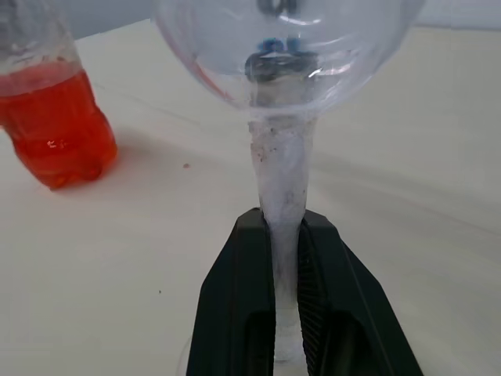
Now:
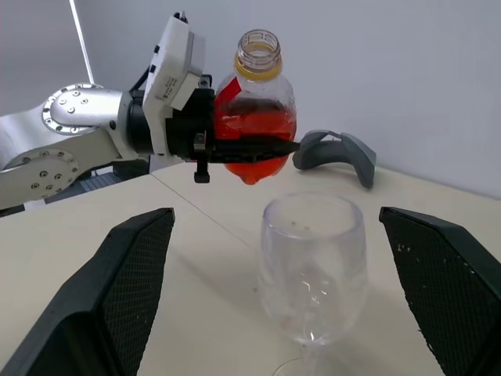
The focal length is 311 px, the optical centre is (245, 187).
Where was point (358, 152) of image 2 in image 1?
out of view
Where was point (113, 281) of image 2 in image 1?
on the gripper
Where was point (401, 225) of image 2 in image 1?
on the gripper
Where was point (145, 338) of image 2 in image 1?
on the gripper
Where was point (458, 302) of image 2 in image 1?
on the gripper
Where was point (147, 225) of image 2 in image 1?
on the gripper
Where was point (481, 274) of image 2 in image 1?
on the gripper
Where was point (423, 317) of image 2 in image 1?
on the gripper
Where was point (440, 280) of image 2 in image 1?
on the gripper
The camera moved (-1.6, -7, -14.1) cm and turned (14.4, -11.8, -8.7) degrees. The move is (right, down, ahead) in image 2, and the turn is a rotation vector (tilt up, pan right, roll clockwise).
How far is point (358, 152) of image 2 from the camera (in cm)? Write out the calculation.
Match in image 1: out of view, so can't triangulate
Depth by eye ≈ 56.4 cm
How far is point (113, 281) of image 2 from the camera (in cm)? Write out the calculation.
Match in image 1: it moves with the camera, so can't triangulate
Depth by eye ≈ 6.2 cm
